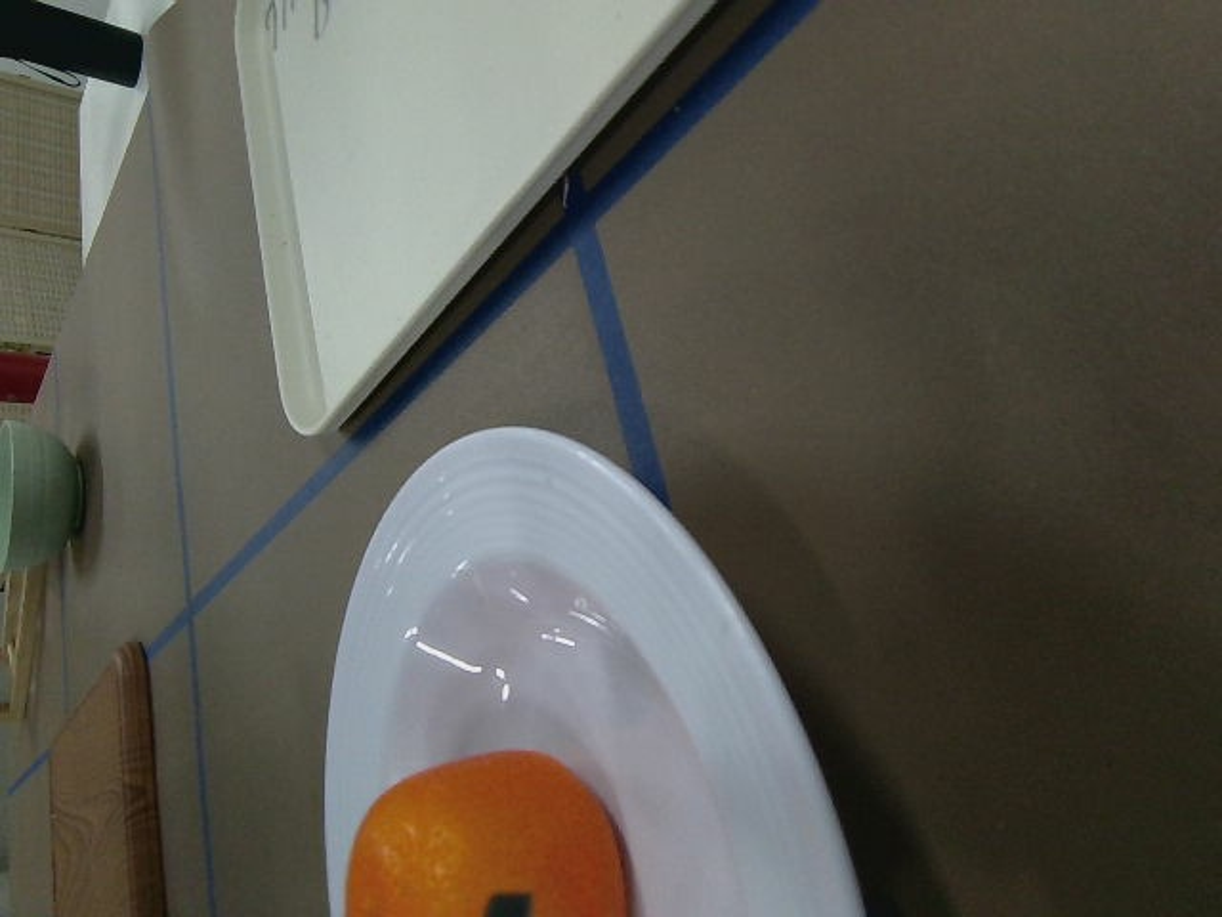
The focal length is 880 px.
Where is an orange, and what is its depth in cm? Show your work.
Pixel: (503, 822)
Edge pixels: (358, 833), (615, 833)
Span in pixels = 615 - 358 = 257 px
Actual span ≈ 5.7 cm
Distance = focal length · actual span / span in pixels = 880 · 5.7 / 257 = 19.5 cm
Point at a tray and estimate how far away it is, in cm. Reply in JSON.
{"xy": [413, 125], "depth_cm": 32.5}
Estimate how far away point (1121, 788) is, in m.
0.14
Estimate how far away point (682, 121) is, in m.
0.22
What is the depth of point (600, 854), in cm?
19.5
